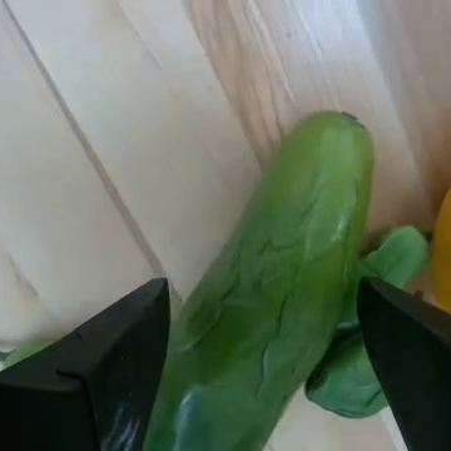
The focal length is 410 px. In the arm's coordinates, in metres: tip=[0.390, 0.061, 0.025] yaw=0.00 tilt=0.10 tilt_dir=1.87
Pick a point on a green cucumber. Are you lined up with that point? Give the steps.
Green cucumber: at (253, 330)
Where the gripper would land: (268, 296)
Gap right in the picture ≈ -0.004 m
Gap up in the picture ≈ -0.005 m
Picture right, in the arm's axes = (cos(yaw), sin(yaw)) = (cos(0.00), sin(0.00)) = (1.000, 0.000)
Picture up, in the arm's axes = (-sin(yaw), cos(yaw)) = (0.000, 1.000)
Move = gap right · picture right + gap up · picture up = -0.004 · (1.000, 0.000) + (-0.005) · (0.000, 1.000) = (-0.004, -0.005) m
Target = tip + move = (0.390, 0.061) + (-0.004, -0.005) = (0.386, 0.056) m
Length of the move = √((-0.004)² + (-0.005)²) = 0.006 m
Lined up (within 0.02 m)? 0.006 < 0.02, so yes
